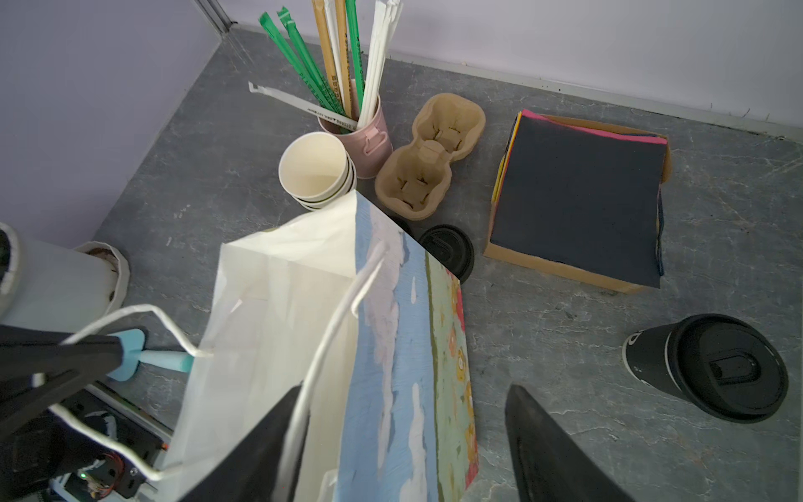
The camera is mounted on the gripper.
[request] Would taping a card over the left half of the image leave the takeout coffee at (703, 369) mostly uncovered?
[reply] yes
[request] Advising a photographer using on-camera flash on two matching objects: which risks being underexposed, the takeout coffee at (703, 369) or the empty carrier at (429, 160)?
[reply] the empty carrier
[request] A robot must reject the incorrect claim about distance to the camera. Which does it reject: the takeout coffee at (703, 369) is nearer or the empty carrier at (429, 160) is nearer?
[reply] the empty carrier is nearer
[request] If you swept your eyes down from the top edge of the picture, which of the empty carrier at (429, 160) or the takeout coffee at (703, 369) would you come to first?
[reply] the empty carrier
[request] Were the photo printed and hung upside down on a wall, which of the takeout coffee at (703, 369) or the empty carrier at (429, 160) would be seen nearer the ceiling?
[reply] the takeout coffee
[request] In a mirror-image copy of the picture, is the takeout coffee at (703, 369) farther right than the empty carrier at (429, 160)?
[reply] no
